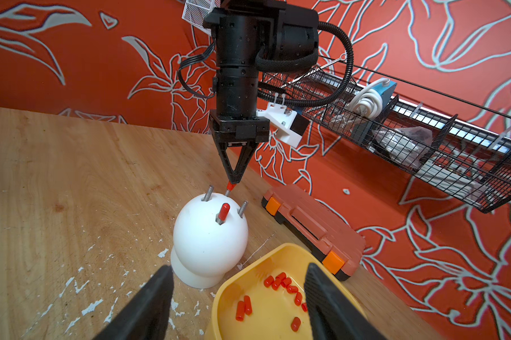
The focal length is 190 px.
left or right from the gripper to the yellow tray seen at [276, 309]: right
vertical gripper jog to the yellow tray in wrist frame: 25 cm down
the yellow tray depth along approach from the fingertips: 12 cm
